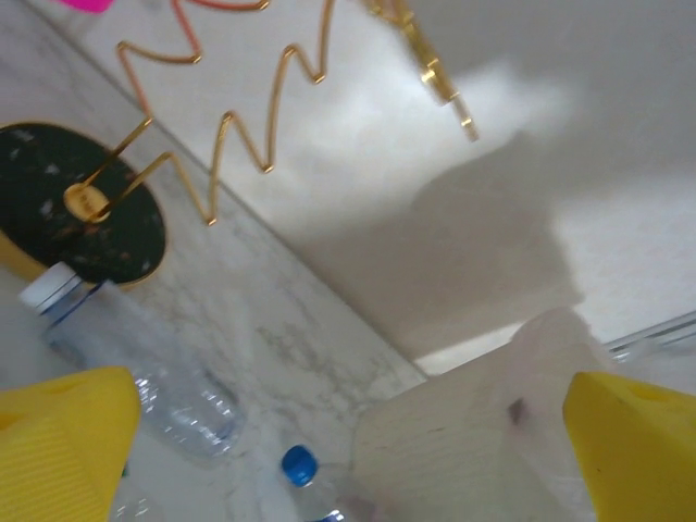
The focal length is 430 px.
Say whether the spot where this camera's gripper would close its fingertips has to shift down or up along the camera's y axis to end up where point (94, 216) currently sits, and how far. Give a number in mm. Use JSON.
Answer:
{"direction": "up", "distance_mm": 64}

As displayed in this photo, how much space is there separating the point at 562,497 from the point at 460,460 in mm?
98

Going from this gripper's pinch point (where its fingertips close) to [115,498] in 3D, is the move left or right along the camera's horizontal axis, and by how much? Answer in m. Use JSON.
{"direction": "left", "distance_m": 0.132}

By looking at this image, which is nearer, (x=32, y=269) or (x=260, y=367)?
(x=32, y=269)

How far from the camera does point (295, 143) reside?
0.527 m

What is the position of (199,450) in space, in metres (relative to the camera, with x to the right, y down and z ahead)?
(-0.114, 0.148, 0.327)

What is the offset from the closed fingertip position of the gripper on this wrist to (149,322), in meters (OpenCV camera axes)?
(-0.144, 0.016, 0.211)

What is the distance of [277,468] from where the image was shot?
41.4cm

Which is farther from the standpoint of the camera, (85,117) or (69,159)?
(85,117)

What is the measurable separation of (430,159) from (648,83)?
9.97 inches

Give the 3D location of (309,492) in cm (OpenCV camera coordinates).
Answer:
(-3.8, 23.8, 43.3)

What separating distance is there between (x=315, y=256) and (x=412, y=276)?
6.23 inches

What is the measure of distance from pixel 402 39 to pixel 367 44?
0.125 ft

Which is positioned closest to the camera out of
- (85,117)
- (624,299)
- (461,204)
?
(85,117)

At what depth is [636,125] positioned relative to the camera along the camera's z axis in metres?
0.508

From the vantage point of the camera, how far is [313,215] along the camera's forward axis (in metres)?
0.602

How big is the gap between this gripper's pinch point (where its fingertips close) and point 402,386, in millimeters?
675

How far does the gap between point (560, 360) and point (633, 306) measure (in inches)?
18.12

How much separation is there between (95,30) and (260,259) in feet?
1.003

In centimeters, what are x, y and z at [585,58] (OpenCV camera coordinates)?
(25.9, -21.8, 45.7)

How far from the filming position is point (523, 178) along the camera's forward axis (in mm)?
560

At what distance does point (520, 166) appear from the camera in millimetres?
548

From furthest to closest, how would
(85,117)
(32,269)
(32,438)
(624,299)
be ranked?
(624,299)
(85,117)
(32,269)
(32,438)

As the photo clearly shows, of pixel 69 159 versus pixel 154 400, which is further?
pixel 69 159

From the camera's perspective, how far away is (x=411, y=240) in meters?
0.631

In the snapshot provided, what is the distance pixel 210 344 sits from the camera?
415mm

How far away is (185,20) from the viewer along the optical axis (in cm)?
43.5
